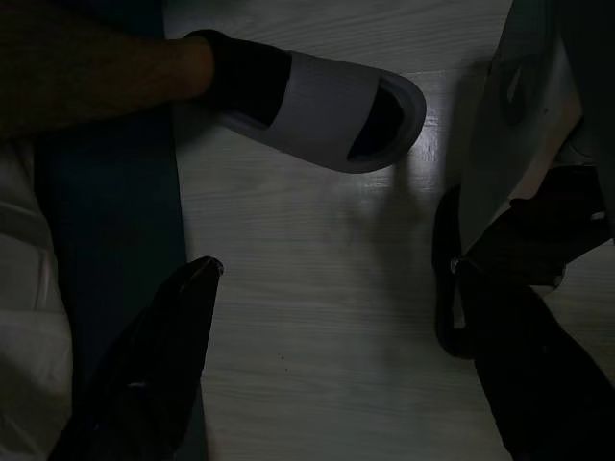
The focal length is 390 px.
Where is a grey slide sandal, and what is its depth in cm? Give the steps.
Location: (330, 95)
Endpoints: (307, 160), (341, 61)
Apparent size = sqrt((341 - 307)^2 + (160 - 61)^2) = 105 px
Physical size ≈ 10.7 cm
Depth = focal length * physical size / apparent size = 390 * 10.7 / 105 = 39.7 cm
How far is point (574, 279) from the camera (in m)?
0.417
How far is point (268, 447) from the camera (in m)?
0.554
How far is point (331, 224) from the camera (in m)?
0.466
